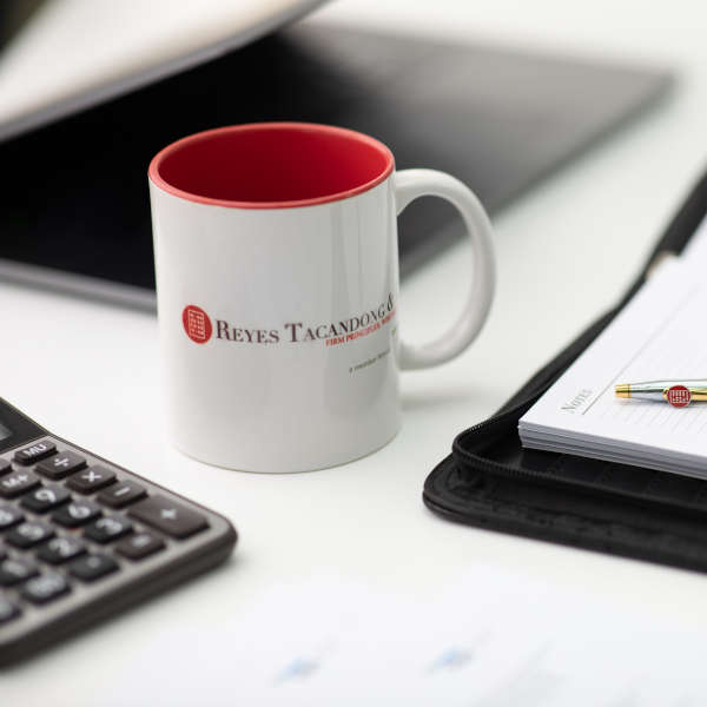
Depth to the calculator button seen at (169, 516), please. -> 555 mm
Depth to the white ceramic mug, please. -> 570 mm
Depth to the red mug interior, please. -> 620 mm
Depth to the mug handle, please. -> 632 mm
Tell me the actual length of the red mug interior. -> 81 mm
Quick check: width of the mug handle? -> 37 mm
